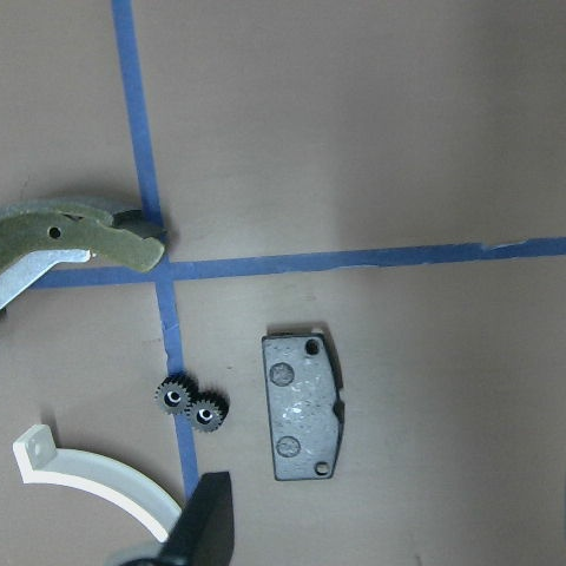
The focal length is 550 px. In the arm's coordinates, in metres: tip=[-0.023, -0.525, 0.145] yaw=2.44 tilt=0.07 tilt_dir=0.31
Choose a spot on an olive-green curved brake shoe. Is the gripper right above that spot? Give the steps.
Olive-green curved brake shoe: at (22, 238)
Going straight down, the gripper lands at: (386, 340)
Offset right in the picture ≈ -0.188 m
Offset up in the picture ≈ 0.063 m
Picture right, in the arm's axes = (cos(yaw), sin(yaw)) = (cos(2.44), sin(2.44)) = (-0.764, 0.645)
Picture up, in the arm's axes = (-sin(yaw), cos(yaw)) = (-0.645, -0.764)
Move = offset right · picture right + offset up · picture up = -0.188 · (-0.764, 0.645) + 0.063 · (-0.645, -0.764) = (0.103, -0.169) m
Goal = tip + move = (-0.023, -0.525) + (0.103, -0.169) = (0.080, -0.694) m
Length of the move = √(0.103² + (-0.169)²) = 0.198 m
Lined up (within 0.02 m)? 0.198 ≥ 0.02, so no
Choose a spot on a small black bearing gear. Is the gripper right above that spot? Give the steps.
Small black bearing gear: at (205, 413)
Going straight down, the gripper lands at: (386, 340)
Offset right in the picture ≈ -0.106 m
Offset up in the picture ≈ -0.041 m
Picture right, in the arm's axes = (cos(yaw), sin(yaw)) = (cos(2.44), sin(2.44)) = (-0.764, 0.645)
Picture up, in the arm's axes = (-sin(yaw), cos(yaw)) = (-0.645, -0.764)
Move = offset right · picture right + offset up · picture up = -0.106 · (-0.764, 0.645) + (-0.041) · (-0.645, -0.764) = (0.107, -0.037) m
Goal = tip + move = (-0.023, -0.525) + (0.107, -0.037) = (0.084, -0.562) m
Length of the move = √(0.107² + (-0.037)²) = 0.113 m
Lined up (within 0.02 m)? 0.113 ≥ 0.02, so no
